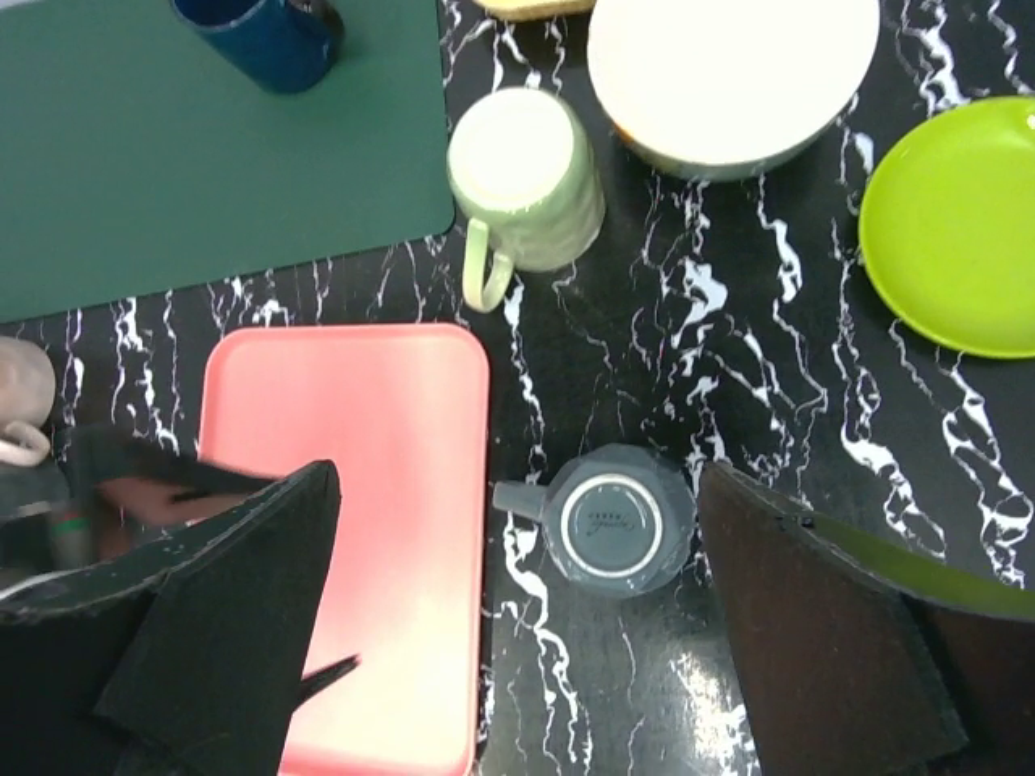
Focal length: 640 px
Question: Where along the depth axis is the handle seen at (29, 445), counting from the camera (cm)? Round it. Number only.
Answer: 49

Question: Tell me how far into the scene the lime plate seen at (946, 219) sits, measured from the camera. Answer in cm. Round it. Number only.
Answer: 37

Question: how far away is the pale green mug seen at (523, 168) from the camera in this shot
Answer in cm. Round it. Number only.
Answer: 35

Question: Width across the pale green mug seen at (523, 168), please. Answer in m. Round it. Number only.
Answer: 0.09

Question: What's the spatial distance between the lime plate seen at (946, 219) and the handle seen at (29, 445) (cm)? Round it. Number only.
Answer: 66

